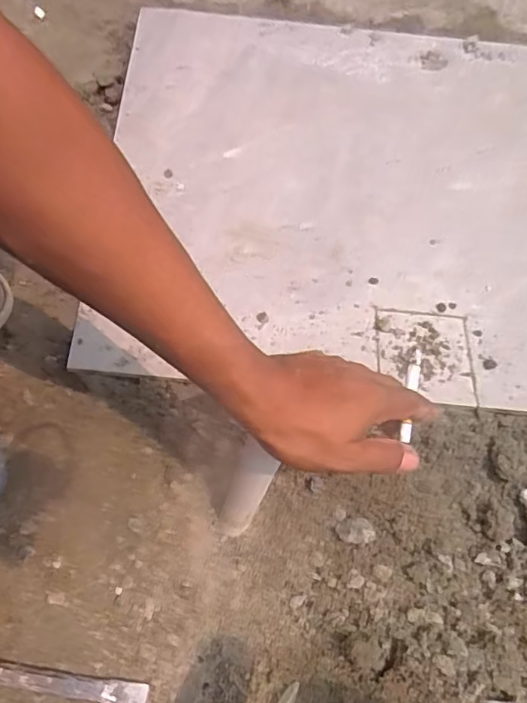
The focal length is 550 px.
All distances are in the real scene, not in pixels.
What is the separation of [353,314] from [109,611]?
0.393 metres

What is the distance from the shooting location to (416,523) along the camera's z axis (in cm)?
52.1

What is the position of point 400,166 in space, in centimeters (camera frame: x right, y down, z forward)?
(16.4, -22.1, 74.2)

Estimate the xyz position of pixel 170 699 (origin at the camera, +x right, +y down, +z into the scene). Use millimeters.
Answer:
(-81, 309, 440)

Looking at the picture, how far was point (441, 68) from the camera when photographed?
855 mm

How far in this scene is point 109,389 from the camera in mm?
544

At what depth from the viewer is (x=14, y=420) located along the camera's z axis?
1.744 feet

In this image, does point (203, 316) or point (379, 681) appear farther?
point (379, 681)

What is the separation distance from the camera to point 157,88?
754mm

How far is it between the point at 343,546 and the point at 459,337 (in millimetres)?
259

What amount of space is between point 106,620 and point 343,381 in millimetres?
307

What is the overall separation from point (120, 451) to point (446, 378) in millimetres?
343

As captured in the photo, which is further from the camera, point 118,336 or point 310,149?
point 310,149

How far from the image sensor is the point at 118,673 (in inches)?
17.09

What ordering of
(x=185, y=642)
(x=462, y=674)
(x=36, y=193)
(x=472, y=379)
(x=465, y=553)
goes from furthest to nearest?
(x=472, y=379), (x=465, y=553), (x=185, y=642), (x=462, y=674), (x=36, y=193)

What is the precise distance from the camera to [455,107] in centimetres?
80.9

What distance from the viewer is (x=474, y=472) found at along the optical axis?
569 millimetres

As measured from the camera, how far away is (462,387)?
1.925 ft

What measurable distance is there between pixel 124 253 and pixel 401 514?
0.375m

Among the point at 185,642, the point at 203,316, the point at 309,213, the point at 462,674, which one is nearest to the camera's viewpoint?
the point at 203,316

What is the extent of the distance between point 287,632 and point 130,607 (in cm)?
14.8

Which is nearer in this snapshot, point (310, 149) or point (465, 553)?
point (465, 553)

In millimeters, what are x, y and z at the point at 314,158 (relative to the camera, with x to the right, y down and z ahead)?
(58, -230, 725)
